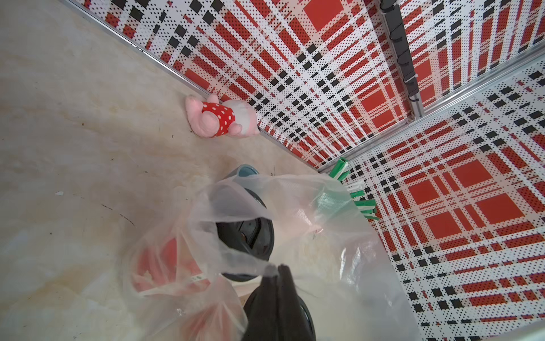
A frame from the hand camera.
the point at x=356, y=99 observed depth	26.3 in
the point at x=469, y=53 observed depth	22.5 in
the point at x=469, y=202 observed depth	23.4 in
